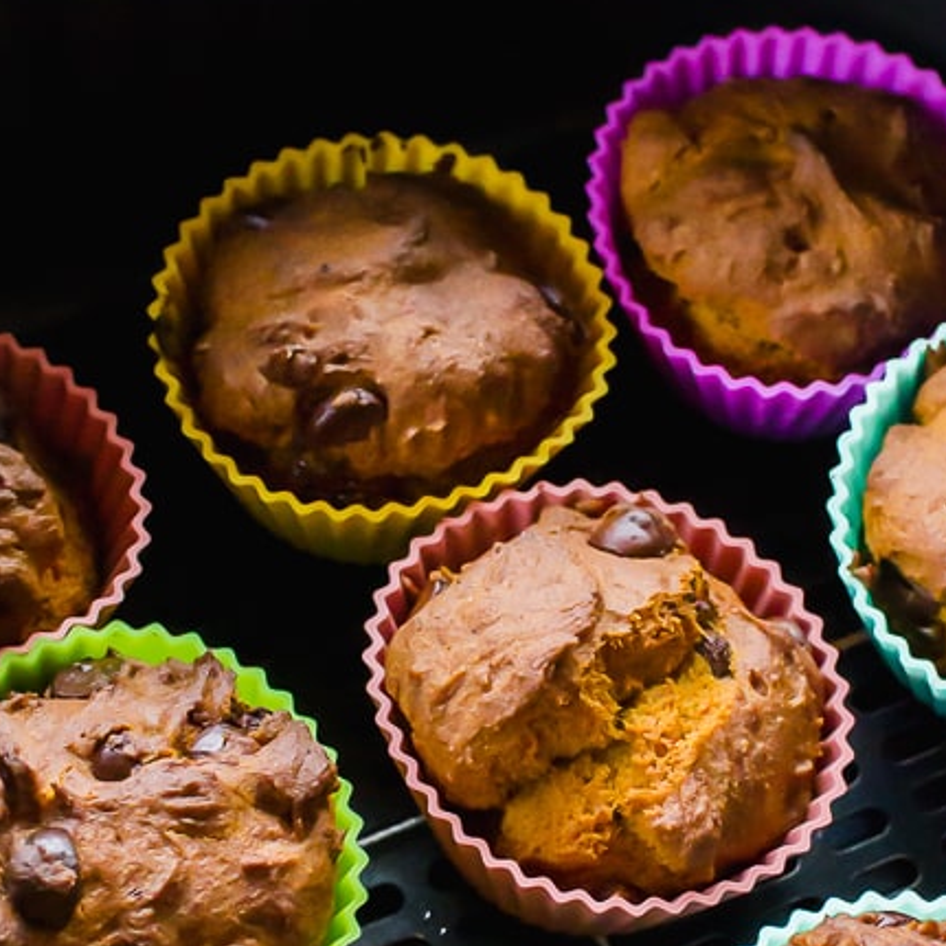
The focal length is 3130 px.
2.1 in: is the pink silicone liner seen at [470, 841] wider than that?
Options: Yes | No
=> Yes
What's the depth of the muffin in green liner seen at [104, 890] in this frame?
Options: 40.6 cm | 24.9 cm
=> 40.6 cm
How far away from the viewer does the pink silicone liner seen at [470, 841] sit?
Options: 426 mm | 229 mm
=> 426 mm
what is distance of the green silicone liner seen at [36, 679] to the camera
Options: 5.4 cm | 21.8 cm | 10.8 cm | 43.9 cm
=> 43.9 cm
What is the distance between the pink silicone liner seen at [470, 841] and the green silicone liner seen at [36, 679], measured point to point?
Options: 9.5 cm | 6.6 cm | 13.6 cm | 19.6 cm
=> 6.6 cm
